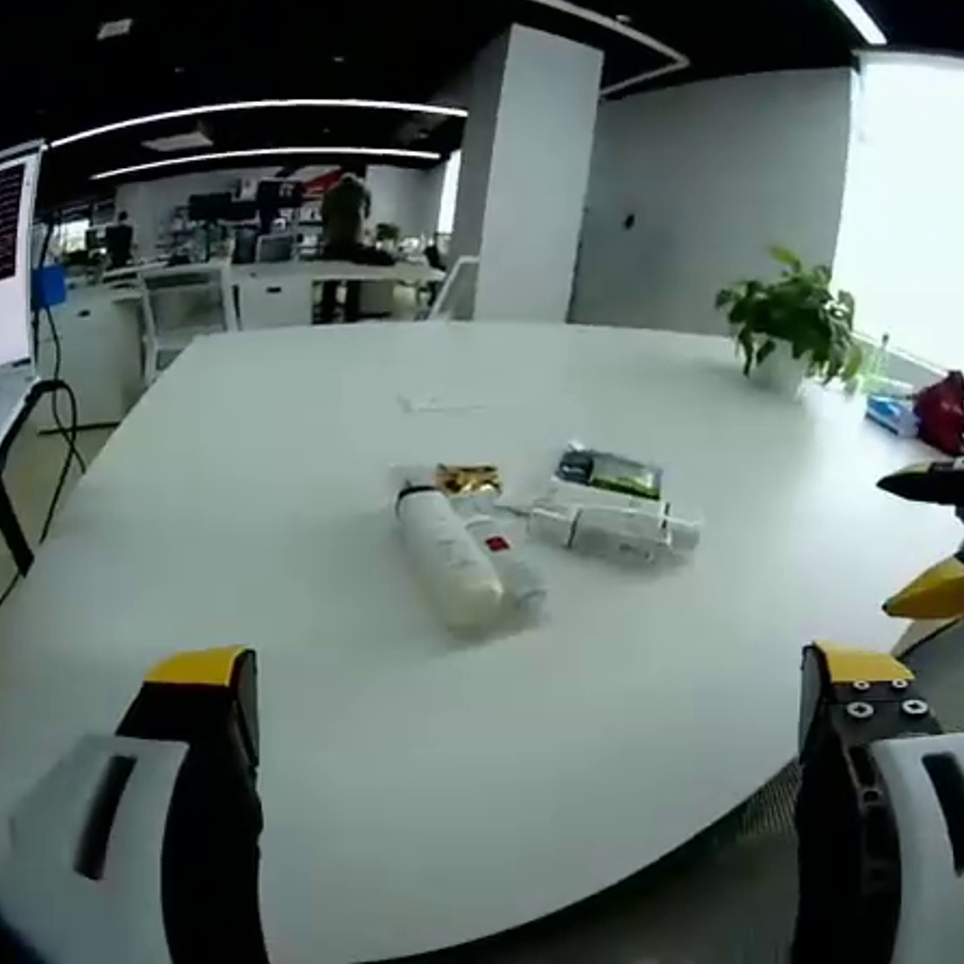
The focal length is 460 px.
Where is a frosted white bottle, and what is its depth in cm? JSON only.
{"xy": [461, 576], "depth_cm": 29.0}
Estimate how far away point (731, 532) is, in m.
0.43
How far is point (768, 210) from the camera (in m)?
2.29
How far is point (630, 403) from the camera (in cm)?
76.6
